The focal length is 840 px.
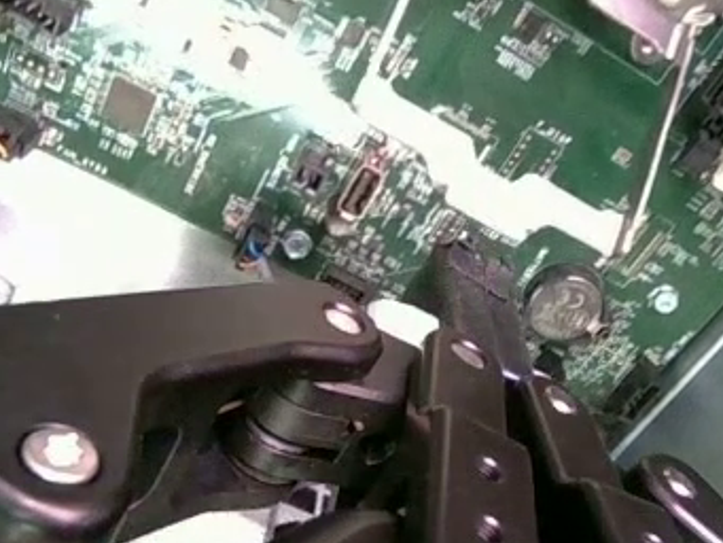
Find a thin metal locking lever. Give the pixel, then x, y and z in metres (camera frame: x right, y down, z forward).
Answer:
(660, 130), at (0.071, -0.033, 0.201)

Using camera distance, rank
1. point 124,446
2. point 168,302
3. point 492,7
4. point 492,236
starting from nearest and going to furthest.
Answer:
point 124,446 → point 168,302 → point 492,7 → point 492,236

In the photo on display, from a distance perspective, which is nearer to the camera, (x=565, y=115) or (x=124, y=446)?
(x=124, y=446)

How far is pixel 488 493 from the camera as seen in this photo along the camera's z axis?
0.289 ft

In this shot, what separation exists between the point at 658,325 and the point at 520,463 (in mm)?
148

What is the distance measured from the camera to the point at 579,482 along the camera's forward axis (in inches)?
4.01

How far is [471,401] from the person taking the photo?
0.111m

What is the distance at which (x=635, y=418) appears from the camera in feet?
0.790

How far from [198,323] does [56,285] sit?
16.7cm

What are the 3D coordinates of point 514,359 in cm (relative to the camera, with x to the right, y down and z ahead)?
(2.5, 1.4, 13.5)

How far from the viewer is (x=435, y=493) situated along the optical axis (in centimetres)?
8.5

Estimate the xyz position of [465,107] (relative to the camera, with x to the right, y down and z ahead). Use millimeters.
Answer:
(25, -39, 205)

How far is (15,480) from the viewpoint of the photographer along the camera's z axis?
0.219ft

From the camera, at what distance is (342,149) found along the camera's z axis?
21.2cm

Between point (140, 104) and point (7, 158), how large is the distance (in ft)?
0.109

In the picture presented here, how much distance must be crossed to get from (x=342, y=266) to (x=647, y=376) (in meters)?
0.093

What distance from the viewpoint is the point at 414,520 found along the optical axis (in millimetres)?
84

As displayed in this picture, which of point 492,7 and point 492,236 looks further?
point 492,236
